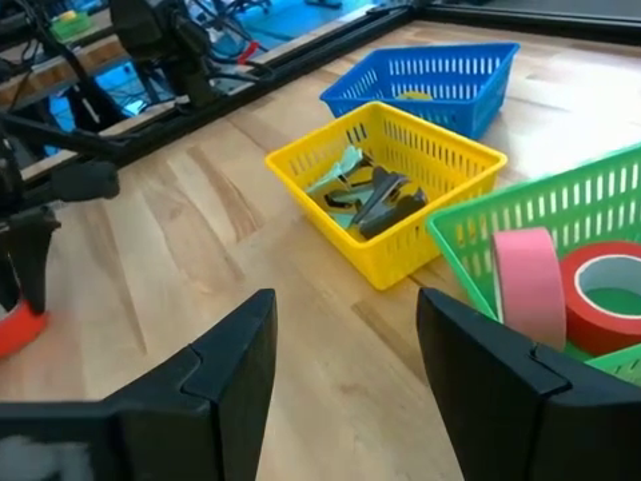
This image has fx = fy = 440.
[request] Are the fingers to the left of the pink roll at (x=528, y=279)?
[reply] Yes
[request] The pink roll at (x=528, y=279) is fixed in place; which horizontal direction should the red roll at (x=632, y=289) be shifted to reach it?
[reply] left
[request] Moving the gripper 0.05 m ahead, are its fingertips carried past the pink roll at (x=528, y=279)?
[reply] No
